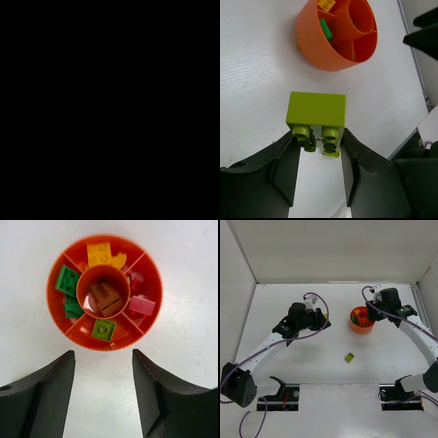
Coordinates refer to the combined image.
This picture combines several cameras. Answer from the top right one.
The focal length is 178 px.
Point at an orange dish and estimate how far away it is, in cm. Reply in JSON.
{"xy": [316, 43], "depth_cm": 29.5}
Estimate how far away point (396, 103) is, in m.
0.548
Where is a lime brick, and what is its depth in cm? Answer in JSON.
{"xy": [316, 110], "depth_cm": 9.3}
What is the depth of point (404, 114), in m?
0.574
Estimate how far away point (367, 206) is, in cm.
6.1
